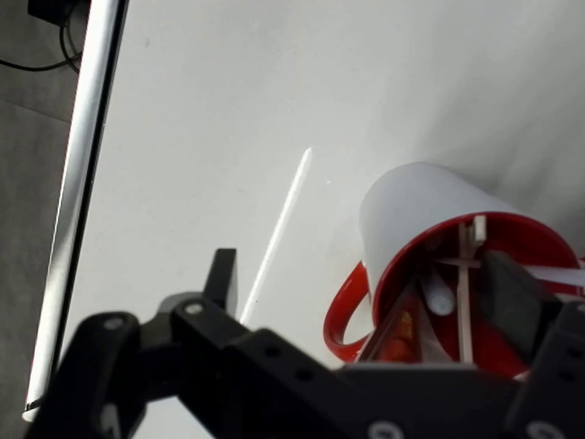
What depth does the camera see the spot at [50, 45] at? Roughly is fine. Approx. 1.16 m.
What depth does the camera see the spot at [198, 251] at? Roughly is fine. Approx. 0.32 m.
What depth does the camera see the spot at [289, 310] at? Roughly is fine. Approx. 0.33 m.
What depth does the camera see the mug located at [415, 204] at? Roughly is fine. Approx. 0.21 m.
What depth does the camera see the pale stick located at [464, 305] at? Roughly is fine. Approx. 0.22 m.
What depth does the camera see the spot at [99, 67] at? Roughly is fine. Approx. 0.31 m.
What depth does the camera see the spot at [266, 42] at? Roughly is fine. Approx. 0.27 m.
How far is the spot at [289, 310] from the pale stick located at [464, 305]? Roughly is fine. Approx. 0.14 m.
